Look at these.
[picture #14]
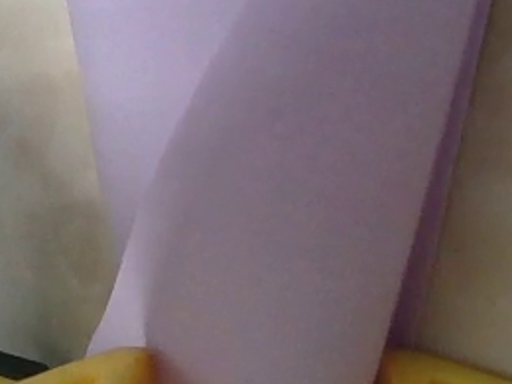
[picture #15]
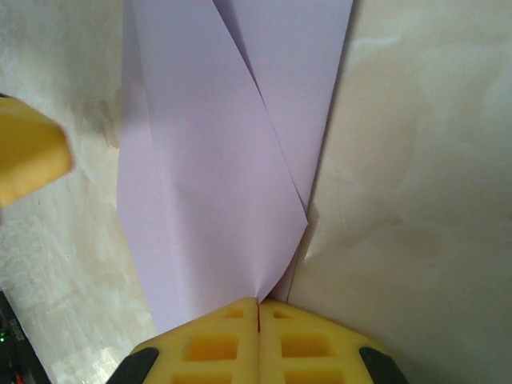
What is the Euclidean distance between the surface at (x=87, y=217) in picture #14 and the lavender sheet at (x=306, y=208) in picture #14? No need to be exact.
0.06 m.
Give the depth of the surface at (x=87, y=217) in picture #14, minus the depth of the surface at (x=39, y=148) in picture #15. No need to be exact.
0.04 m.
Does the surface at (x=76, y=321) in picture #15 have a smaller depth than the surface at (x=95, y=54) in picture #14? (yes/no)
No.
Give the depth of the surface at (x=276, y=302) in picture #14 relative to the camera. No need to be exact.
0.09 m.
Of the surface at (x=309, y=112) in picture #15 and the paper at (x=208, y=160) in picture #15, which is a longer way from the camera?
The paper at (x=208, y=160) in picture #15.
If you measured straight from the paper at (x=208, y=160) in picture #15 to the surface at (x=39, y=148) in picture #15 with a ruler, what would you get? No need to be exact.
0.05 m.
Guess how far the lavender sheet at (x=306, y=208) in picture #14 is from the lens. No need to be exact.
0.08 m.
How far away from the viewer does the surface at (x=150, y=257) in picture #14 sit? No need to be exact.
0.10 m.
